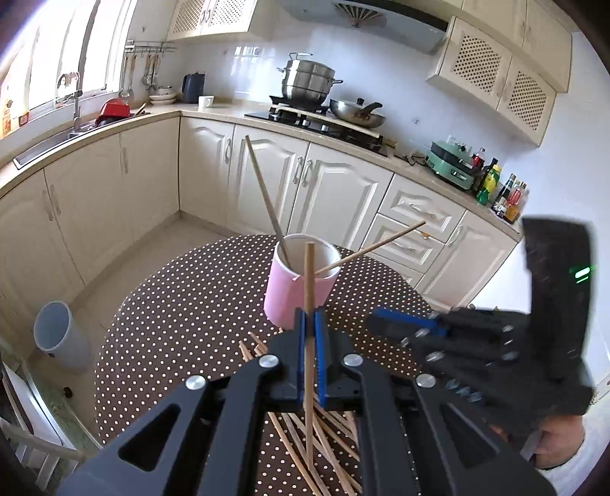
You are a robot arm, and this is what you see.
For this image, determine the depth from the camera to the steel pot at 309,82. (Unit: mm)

951 mm.

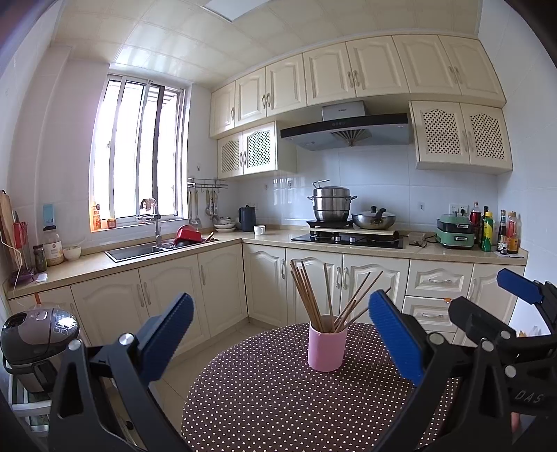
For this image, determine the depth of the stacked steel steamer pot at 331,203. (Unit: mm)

1360 mm.

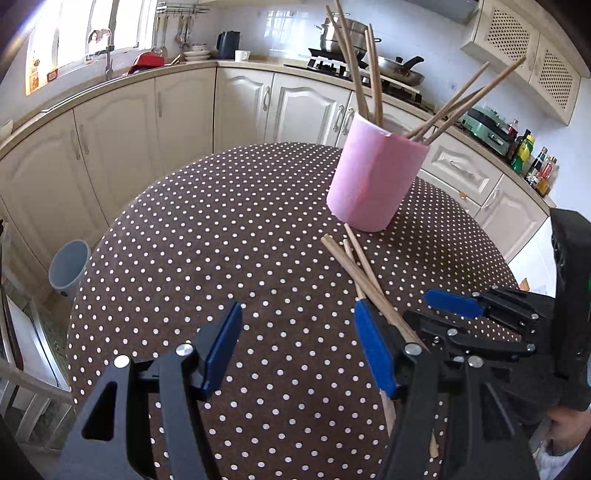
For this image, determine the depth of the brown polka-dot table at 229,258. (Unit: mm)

173 mm.

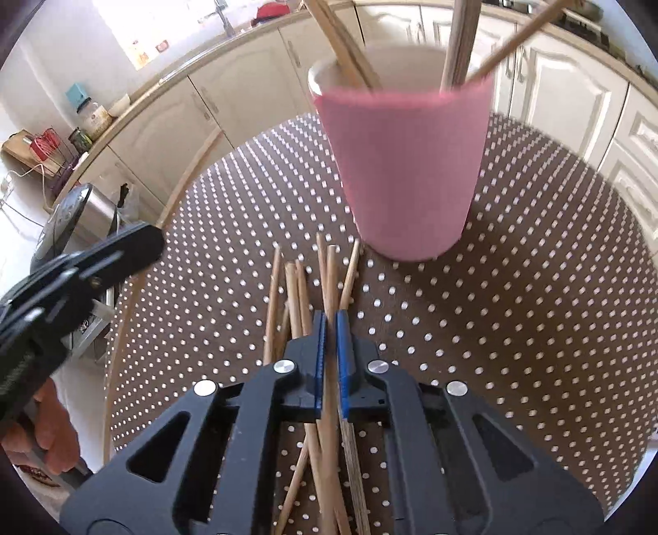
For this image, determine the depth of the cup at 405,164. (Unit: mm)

87 mm.

